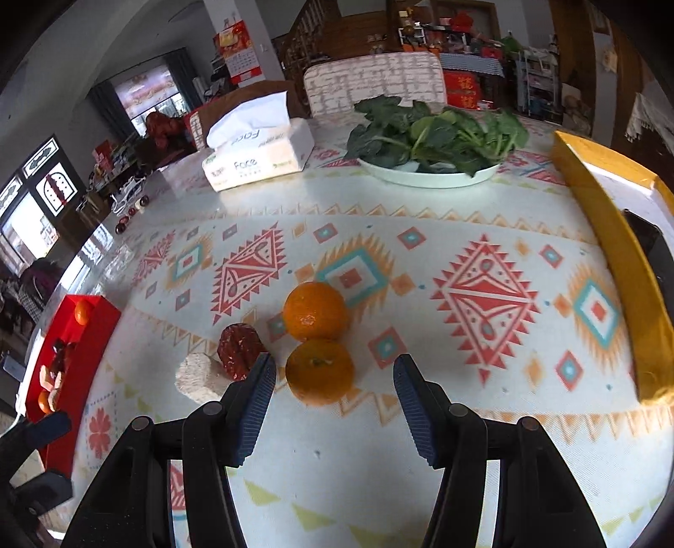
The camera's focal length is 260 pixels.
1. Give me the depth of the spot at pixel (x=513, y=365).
I'd estimate 11.2 cm.
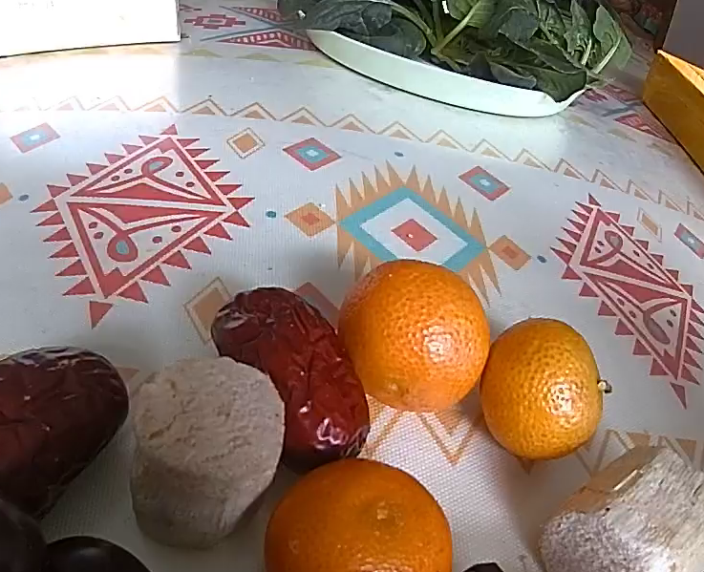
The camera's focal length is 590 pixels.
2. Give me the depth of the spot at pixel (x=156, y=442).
I'd estimate 9.3 cm.
